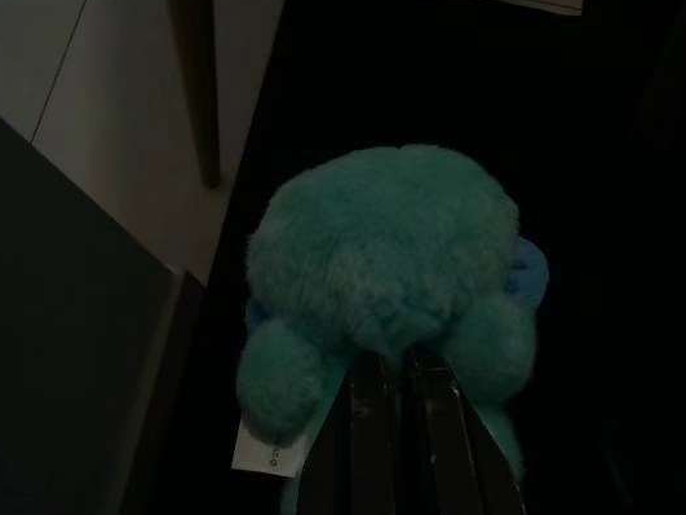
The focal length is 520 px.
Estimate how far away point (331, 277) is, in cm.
11.0
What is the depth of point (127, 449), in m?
0.593
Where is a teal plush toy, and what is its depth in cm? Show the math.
Pixel: (384, 250)
Edges: (250, 287), (532, 317)
Span in pixels = sqrt((532 - 250)**2 + (317 - 287)**2) = 284 px
Physical span ~ 6.5 cm
Depth = focal length * physical span / span in pixels = 520 * 6.5 / 284 = 11.9 cm
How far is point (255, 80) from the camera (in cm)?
83.0
